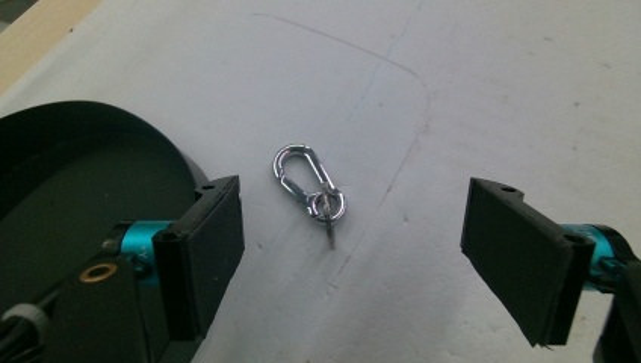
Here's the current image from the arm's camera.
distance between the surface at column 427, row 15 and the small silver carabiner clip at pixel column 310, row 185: 13.1 cm.
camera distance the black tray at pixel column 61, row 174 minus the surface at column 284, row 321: 3.6 cm.
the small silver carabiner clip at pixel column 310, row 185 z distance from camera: 16.7 cm.
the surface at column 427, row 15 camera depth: 20.2 cm.
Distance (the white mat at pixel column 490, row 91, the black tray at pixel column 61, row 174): 24.1 cm.
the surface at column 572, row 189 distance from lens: 15.4 cm.
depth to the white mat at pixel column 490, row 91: 17.8 cm.
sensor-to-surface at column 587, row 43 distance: 18.4 cm.
